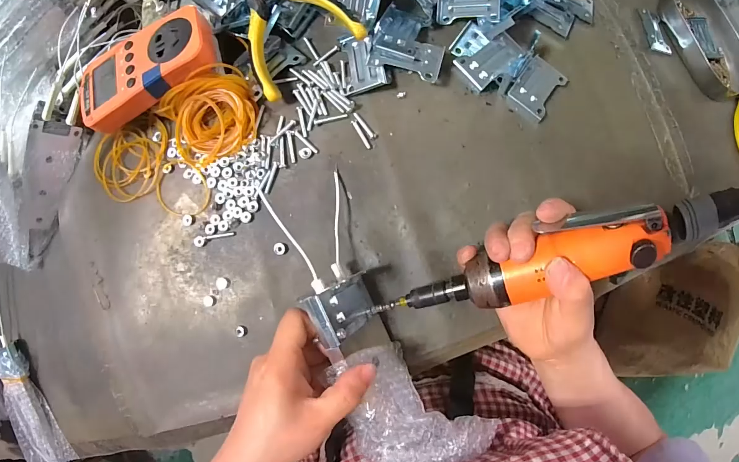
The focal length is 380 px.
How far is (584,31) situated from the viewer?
0.306m

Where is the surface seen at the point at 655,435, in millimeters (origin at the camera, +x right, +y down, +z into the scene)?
(276, 199, 252)

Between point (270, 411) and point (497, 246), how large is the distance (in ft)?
0.572

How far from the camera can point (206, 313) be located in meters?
0.294

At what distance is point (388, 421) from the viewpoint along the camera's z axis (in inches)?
8.96

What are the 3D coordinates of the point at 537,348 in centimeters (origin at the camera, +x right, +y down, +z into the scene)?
(12.4, 8.7, 25.4)

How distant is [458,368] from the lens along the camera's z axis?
34.3cm

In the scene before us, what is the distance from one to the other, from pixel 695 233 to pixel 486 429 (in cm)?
20.8

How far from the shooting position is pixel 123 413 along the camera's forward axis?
287 millimetres

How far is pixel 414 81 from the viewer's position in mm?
307

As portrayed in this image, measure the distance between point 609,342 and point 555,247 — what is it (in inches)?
37.62

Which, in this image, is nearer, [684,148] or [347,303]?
[347,303]

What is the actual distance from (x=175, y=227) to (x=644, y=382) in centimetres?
141.8

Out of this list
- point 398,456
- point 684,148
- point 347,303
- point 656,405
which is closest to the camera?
point 398,456

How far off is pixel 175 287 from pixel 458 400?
271 millimetres

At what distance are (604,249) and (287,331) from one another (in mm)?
208

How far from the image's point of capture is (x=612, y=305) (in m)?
0.977

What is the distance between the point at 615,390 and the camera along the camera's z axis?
255mm

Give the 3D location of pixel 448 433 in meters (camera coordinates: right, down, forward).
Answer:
(0.054, 0.144, 0.239)

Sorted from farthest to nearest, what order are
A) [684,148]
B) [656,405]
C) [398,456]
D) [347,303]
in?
[656,405] > [684,148] > [347,303] > [398,456]

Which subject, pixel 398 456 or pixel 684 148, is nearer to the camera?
pixel 398 456

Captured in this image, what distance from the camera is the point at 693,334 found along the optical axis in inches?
29.11
